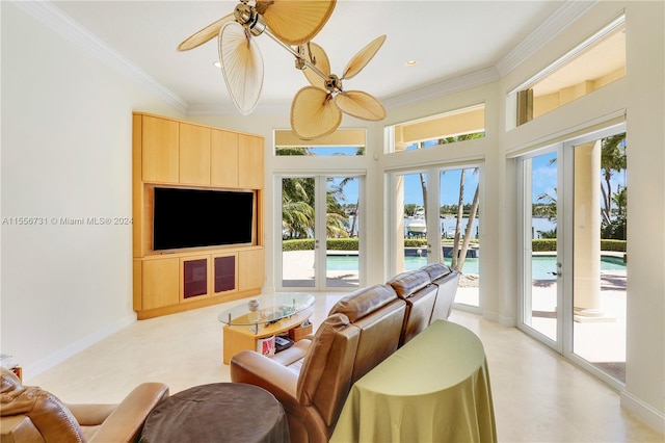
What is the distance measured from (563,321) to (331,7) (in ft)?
11.3

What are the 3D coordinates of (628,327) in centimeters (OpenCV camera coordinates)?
(216, 77, 225)

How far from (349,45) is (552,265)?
325cm

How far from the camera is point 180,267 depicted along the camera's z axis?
4438 mm

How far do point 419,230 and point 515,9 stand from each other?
305 cm

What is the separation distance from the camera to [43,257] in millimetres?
2818

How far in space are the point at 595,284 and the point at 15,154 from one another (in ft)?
17.0

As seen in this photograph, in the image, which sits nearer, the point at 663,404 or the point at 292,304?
the point at 663,404

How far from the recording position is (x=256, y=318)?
2922mm

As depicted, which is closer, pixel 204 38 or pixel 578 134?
pixel 204 38

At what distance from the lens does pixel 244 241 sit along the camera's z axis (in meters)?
5.27

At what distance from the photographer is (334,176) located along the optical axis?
559cm

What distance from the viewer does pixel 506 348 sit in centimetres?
323

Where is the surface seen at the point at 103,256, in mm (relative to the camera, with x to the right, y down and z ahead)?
(-2664, 405, 3574)

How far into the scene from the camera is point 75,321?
125 inches

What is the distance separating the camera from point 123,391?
247cm

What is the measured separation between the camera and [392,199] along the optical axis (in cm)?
531

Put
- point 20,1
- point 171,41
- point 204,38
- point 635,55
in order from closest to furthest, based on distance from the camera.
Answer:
point 204,38
point 635,55
point 20,1
point 171,41

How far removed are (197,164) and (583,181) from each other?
15.6 ft

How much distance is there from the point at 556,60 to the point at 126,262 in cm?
543

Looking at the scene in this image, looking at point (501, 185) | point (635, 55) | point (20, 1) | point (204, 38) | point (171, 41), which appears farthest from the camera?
point (501, 185)

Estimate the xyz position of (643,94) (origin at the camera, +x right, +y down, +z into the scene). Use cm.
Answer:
(215, -88, 212)

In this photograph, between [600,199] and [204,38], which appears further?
[600,199]
